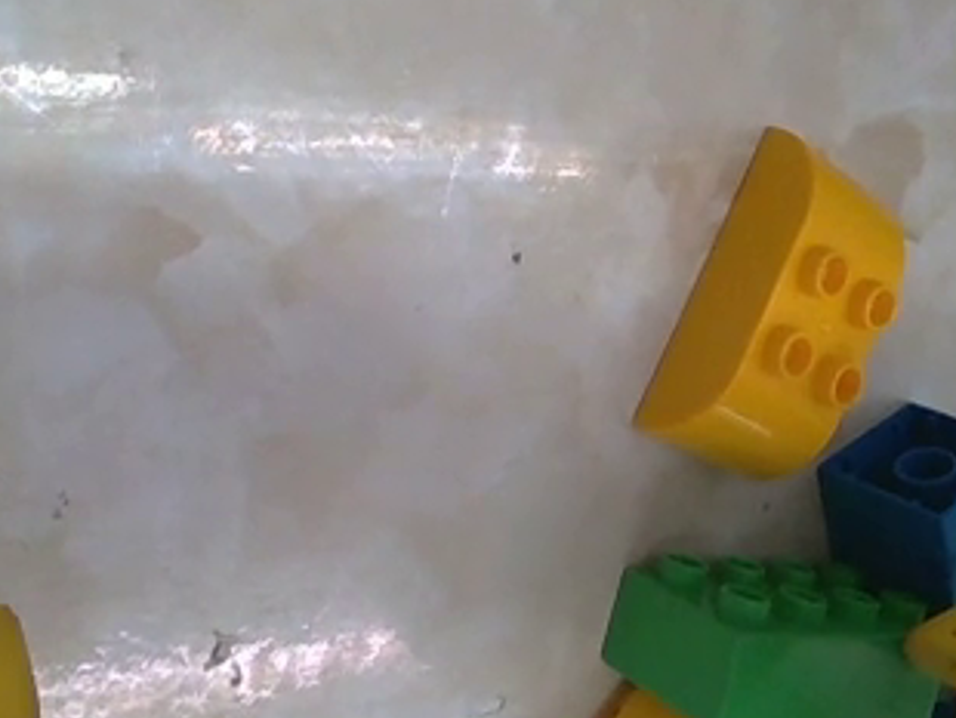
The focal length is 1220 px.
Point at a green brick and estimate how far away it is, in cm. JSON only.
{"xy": [750, 645], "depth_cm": 21.1}
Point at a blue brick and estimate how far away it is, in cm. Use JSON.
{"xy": [929, 497], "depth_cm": 25.0}
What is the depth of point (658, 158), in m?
0.22
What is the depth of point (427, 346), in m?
0.20
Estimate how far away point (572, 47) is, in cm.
20.6
